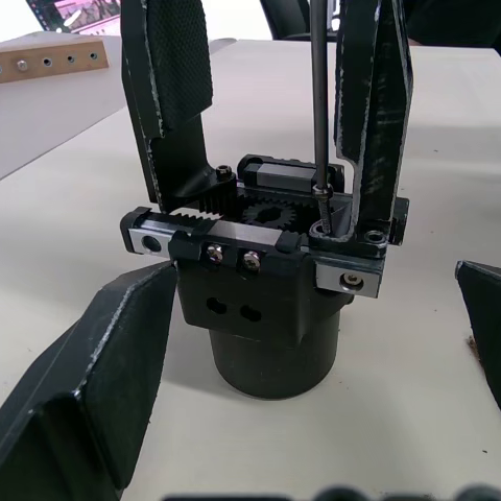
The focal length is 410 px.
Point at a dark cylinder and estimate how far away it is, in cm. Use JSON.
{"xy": [263, 370], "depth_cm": 13.3}
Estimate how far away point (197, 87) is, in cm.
11.2
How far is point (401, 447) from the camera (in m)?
0.128
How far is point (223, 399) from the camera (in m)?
0.144
